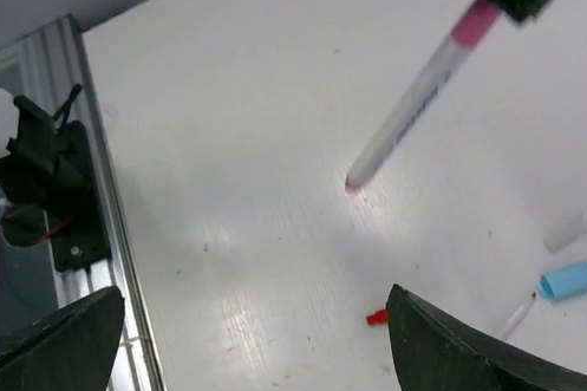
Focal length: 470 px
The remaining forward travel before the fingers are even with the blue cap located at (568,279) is 153mm.
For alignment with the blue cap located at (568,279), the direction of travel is right.
